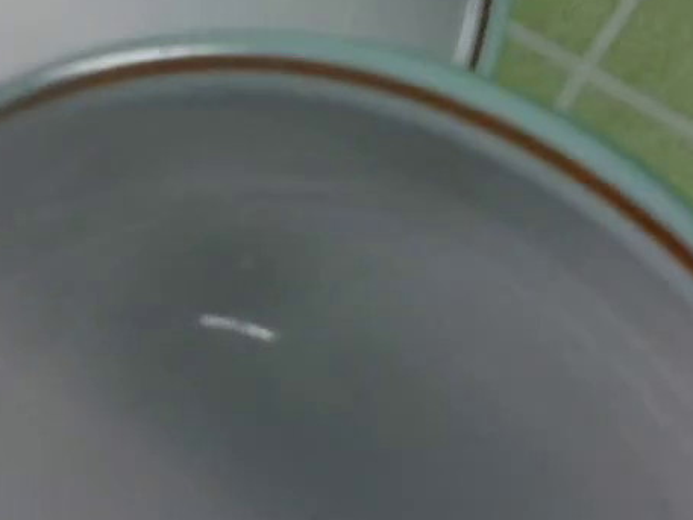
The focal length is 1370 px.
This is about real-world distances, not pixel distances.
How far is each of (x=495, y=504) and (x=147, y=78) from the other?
0.065 meters

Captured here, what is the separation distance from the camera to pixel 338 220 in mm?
162

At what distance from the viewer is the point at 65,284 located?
17.4 centimetres

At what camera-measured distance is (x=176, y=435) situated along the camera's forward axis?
175 millimetres

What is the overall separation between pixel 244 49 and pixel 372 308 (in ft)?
0.113

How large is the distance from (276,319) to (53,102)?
37 millimetres

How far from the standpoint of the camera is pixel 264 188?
16.3cm

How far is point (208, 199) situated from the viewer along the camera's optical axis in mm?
166

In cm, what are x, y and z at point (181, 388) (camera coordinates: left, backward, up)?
(2.1, -17.5, -1.6)

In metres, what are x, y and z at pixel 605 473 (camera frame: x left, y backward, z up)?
(-0.030, -0.159, -0.025)

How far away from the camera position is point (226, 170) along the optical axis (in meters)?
0.164

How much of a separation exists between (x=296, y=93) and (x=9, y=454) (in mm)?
64

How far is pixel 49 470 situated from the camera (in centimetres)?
17.9

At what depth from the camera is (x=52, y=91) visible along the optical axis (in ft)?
0.527

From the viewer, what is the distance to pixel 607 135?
24.5 cm

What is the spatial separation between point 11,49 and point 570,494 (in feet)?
0.536

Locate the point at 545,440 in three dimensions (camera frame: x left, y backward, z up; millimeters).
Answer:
(-23, -161, -21)
